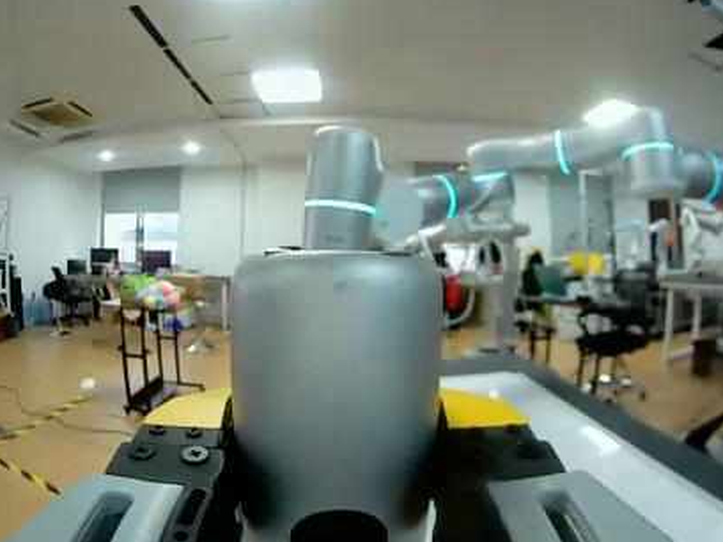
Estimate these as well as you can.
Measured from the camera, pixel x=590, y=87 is 292 cm away.
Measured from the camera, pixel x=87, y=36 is 175 cm away.
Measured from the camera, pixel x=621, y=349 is 204 cm away.
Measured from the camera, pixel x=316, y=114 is 393 cm away.
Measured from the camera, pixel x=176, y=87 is 290 cm away.
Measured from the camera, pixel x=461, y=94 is 341 cm away.
